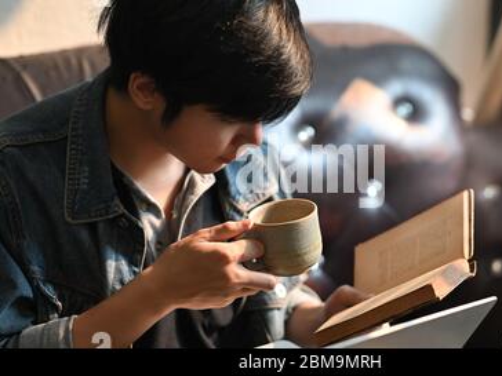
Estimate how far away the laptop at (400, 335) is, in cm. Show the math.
Opposite edges: (257, 347), (496, 297)
Physical size ≈ 26.6 cm
Apparent size = sqrt((496 - 257)^2 + (347 - 297)^2) = 244 px
Focal length ≈ 1310 px
Distance from the camera = focal length * physical size / apparent size = 1310 * 26.6 / 244 = 142.8 cm
